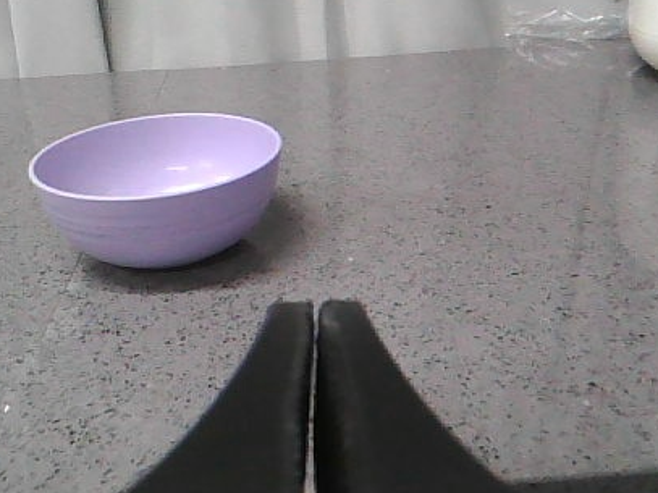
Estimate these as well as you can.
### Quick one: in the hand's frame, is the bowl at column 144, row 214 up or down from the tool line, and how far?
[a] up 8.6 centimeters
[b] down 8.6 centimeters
[b] down 8.6 centimeters

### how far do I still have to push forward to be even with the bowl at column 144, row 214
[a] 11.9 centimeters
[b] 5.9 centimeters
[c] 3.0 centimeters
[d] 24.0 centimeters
[d] 24.0 centimeters

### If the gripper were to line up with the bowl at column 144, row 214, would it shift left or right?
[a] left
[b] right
[a] left

